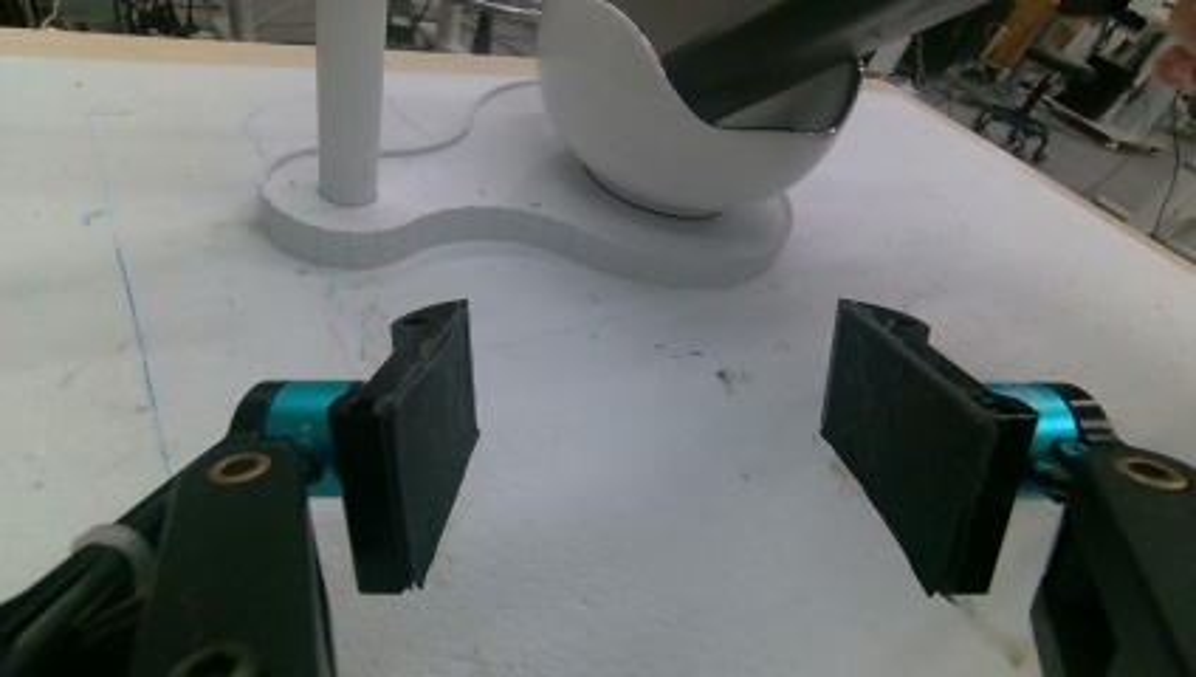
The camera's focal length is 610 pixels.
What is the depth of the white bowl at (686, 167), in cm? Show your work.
Actual size ≈ 11.8 cm
Opposite edges: (543, 86), (826, 152)
Apparent size = √((826 - 543)² + (152 - 86)²) = 291 px
Distance = focal length · actual size / apparent size = 610 · 11.8 / 291 = 24.7 cm
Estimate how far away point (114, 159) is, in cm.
22.1
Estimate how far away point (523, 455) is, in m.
0.18
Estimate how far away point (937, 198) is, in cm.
43.7
